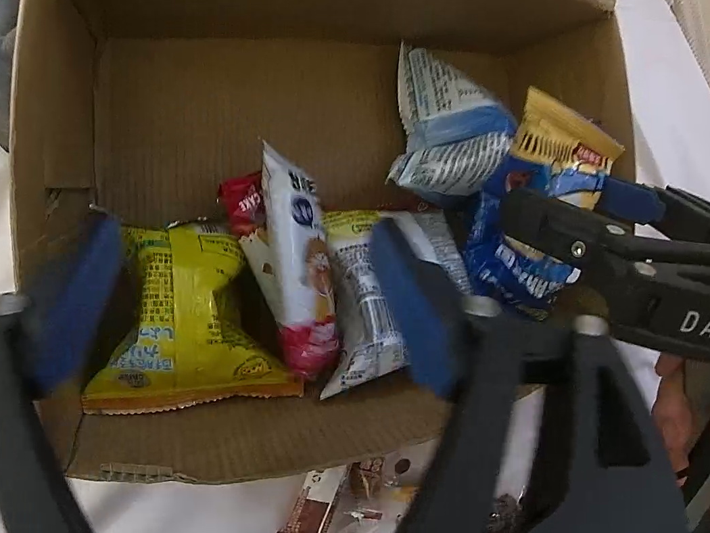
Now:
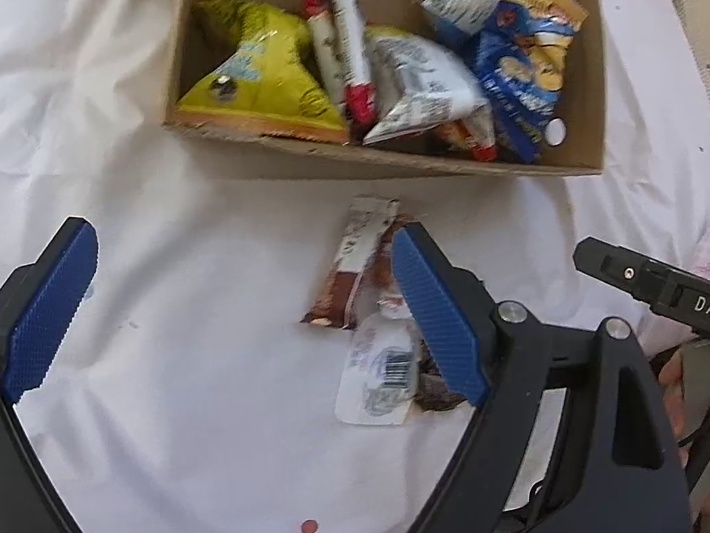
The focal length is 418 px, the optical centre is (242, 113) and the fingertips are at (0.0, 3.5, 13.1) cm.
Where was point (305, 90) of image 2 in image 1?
[236, 364]
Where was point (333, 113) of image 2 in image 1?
[279, 373]
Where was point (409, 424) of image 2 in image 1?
out of view
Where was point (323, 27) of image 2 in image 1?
[259, 249]
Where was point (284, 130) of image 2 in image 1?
[219, 395]
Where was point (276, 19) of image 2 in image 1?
[187, 272]
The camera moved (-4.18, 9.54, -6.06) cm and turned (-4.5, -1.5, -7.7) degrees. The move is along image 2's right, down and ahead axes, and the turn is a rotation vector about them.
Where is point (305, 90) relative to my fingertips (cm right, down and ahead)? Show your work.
Same point in image 1: (236, 364)
Lens distortion: too large to triangulate
Depth by eye ≈ 20.7 cm
Right of the camera = (x − centre x) × depth / focal length = (305 − 242) × 20.7 / 418 = 3.1 cm
Down from the camera = (y − centre y) × depth / focal length = (90 − 113) × 20.7 / 418 = -1.1 cm
Offset = (right, down, depth) − fingertips = (3.1, -1.1, 20.7) − (0.0, 3.5, 13.1) = (3.1, -4.6, 7.6) cm
Is that point where the fingertips would close? no
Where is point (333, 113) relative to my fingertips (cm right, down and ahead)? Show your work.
Same point in image 1: (279, 373)
Lens distortion: too large to triangulate
Depth by eye ≈ 21.6 cm
Right of the camera = (x − centre x) × depth / focal length = (333 − 242) × 21.6 / 418 = 4.7 cm
Down from the camera = (y − centre y) × depth / focal length = (113 − 113) × 21.6 / 418 = 0.0 cm
Offset = (right, down, depth) − fingertips = (4.7, 0.0, 21.6) − (0.0, 3.5, 13.1) = (4.7, -3.5, 8.5) cm
Is that point where the fingertips would close? no
